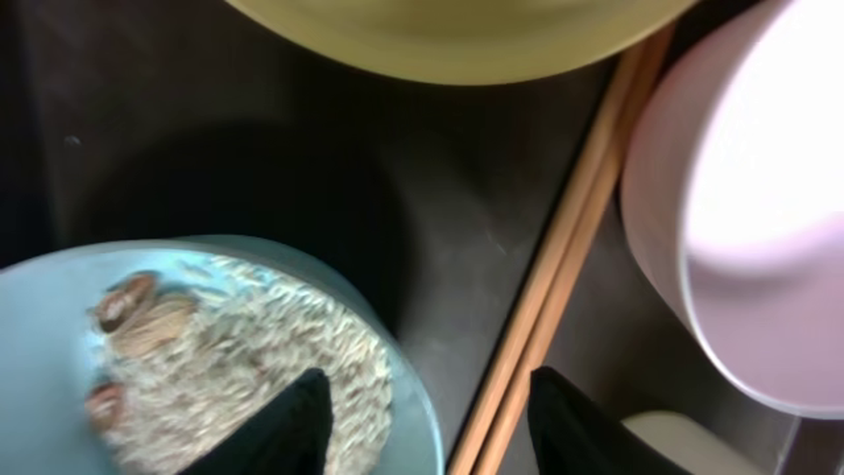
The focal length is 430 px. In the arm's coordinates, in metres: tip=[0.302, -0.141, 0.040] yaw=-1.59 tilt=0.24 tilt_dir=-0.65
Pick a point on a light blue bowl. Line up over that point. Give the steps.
Light blue bowl: pixel (53, 345)
Where the gripper would land: (402, 304)
Offset right in the image ≈ -0.090 m
Offset up in the image ≈ 0.002 m
Image right, in the arm's axes = (cos(yaw), sin(yaw)) = (cos(-1.59), sin(-1.59)) = (-0.019, -1.000)
Image up, in the arm's axes = (-sin(yaw), cos(yaw)) = (1.000, -0.019)
Move = offset right * image right + offset up * image up = -0.090 * (-0.019, -1.000) + 0.002 * (1.000, -0.019) = (0.004, 0.090) m
Goal = tip + move = (0.302, -0.141) + (0.004, 0.090) = (0.306, -0.051) m
Distance to move = sqrt(0.004^2 + 0.090^2) = 0.090 m
Already lined up (within 0.02 m)? 0.090 >= 0.02, so no
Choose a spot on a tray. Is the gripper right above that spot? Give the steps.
Tray: pixel (265, 147)
Where the gripper would land: (402, 304)
Offset right in the image ≈ -0.039 m
Offset up in the image ≈ 0.050 m
Image right, in the arm's axes = (cos(yaw), sin(yaw)) = (cos(-1.59), sin(-1.59)) = (-0.019, -1.000)
Image up, in the arm's axes = (-sin(yaw), cos(yaw)) = (1.000, -0.019)
Move = offset right * image right + offset up * image up = -0.039 * (-0.019, -1.000) + 0.050 * (1.000, -0.019) = (0.051, 0.038) m
Goal = tip + move = (0.302, -0.141) + (0.051, 0.038) = (0.353, -0.103) m
Distance to move = sqrt(0.051^2 + 0.038^2) = 0.064 m
Lined up (within 0.02 m)? 0.064 >= 0.02, so no
